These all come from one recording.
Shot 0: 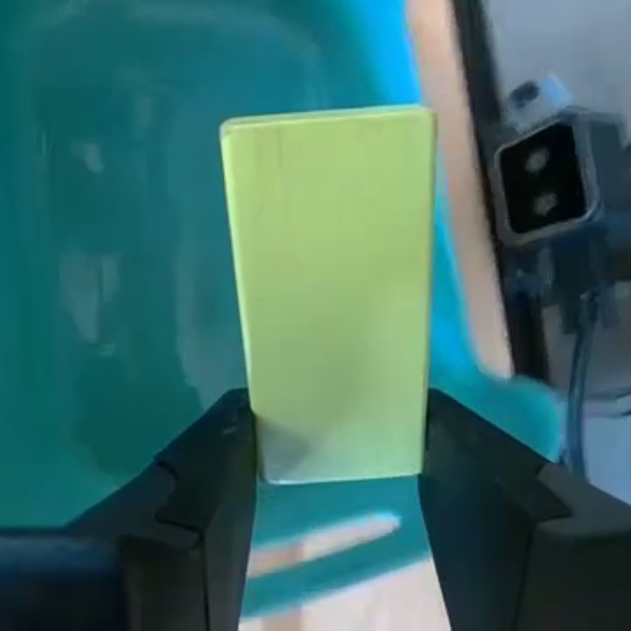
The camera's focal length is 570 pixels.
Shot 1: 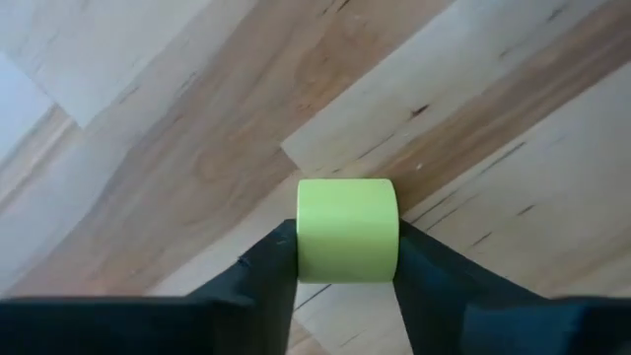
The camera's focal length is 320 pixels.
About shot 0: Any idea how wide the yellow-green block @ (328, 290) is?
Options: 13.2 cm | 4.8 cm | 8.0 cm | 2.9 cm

2.9 cm

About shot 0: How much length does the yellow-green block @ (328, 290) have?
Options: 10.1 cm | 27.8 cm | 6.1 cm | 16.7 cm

6.1 cm

